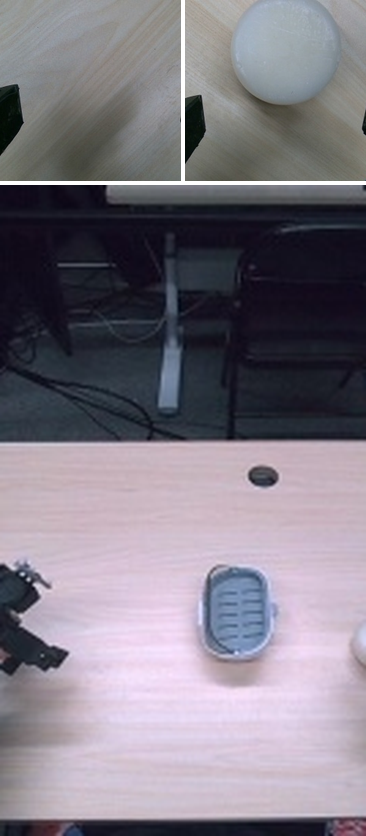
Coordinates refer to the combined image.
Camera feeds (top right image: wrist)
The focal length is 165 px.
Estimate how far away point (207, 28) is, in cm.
12.6
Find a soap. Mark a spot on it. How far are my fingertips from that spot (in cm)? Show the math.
Where the fingertips would meet: pixel (282, 99), depth ≈ 11.2 cm
Soap: pixel (285, 51), depth ≈ 9.7 cm
Ahead = object depth - fingertip depth = 9.7 - 11.2 = -1.5 cm
Right of the fingertips ≈ 0.1 cm
Down from the fingertips ≈ -2.9 cm
Total distance = sqrt(ahead^2 + right^2 + down^2) = sqrt((-1.5)^2 + 0.1^2 + (-2.9)^2) = 3.3 cm
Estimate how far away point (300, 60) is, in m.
0.098
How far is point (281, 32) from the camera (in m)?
0.096
